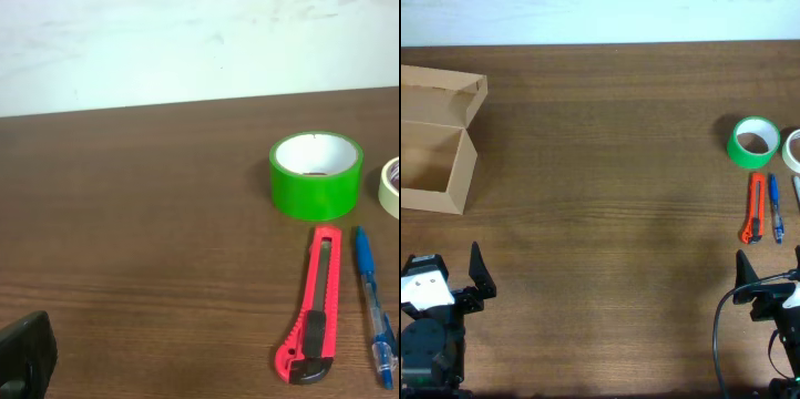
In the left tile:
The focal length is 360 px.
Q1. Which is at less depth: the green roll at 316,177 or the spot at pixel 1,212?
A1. the green roll at 316,177

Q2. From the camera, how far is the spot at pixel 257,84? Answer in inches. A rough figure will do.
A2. 23 inches

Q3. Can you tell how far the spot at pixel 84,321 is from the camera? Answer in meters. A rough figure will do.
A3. 0.30 meters

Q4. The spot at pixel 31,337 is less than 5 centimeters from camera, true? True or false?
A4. false

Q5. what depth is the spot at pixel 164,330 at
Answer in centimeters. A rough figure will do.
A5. 28 centimeters

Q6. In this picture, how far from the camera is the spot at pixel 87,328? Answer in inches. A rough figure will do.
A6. 12 inches

